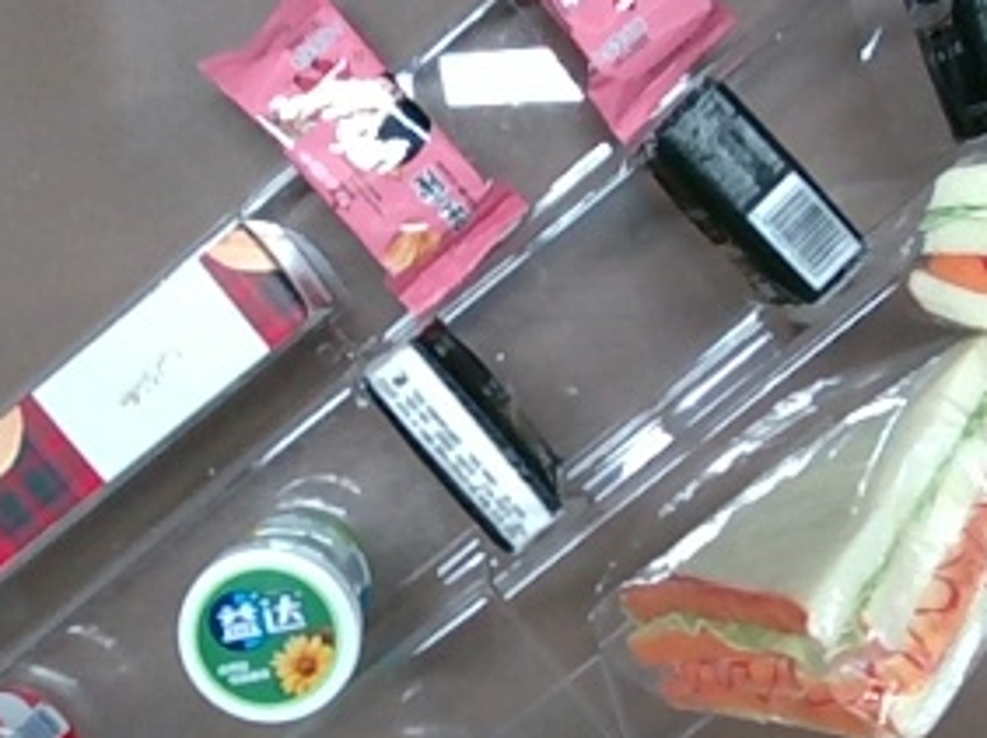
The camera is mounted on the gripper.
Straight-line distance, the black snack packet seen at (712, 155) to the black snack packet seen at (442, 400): 11.1 cm.
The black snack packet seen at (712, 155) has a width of 3.3 cm.
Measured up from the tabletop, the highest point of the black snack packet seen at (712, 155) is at 14.0 cm.
